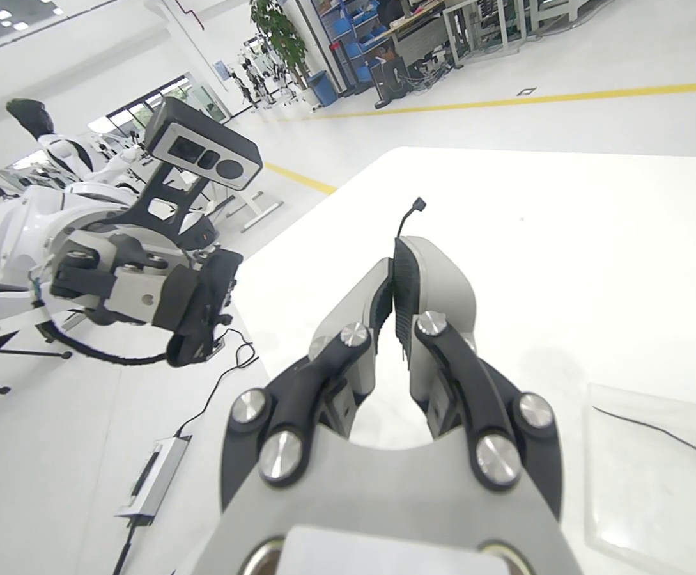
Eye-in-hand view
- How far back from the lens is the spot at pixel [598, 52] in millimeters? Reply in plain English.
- 1847 millimetres, roughly.
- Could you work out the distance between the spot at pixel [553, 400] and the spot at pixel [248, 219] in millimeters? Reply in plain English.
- It comes to 3099 millimetres.
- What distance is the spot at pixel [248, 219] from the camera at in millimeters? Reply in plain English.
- 2999 millimetres, roughly.
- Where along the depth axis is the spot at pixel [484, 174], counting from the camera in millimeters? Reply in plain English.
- About 494 millimetres.
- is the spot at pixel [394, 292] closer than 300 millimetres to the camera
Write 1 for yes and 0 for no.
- 1
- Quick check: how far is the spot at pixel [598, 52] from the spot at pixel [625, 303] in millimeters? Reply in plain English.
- Straight line: 3091 millimetres.
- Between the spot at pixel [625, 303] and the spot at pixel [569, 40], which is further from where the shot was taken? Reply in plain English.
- The farther one is the spot at pixel [569, 40].
